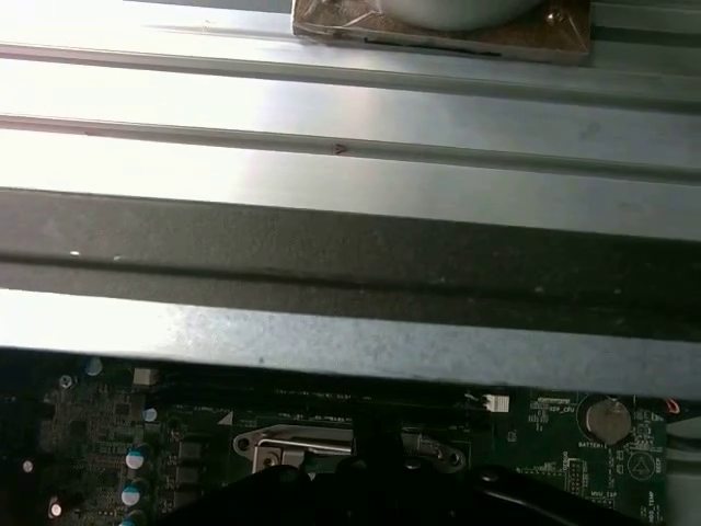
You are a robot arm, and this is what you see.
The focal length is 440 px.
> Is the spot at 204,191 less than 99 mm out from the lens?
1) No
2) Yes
1)
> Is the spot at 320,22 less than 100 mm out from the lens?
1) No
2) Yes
1)
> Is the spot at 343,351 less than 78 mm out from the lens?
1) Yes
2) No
1)
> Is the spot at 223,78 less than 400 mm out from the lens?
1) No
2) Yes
2)
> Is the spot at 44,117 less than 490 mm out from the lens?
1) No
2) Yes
2)
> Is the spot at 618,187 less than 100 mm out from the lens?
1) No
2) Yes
1)
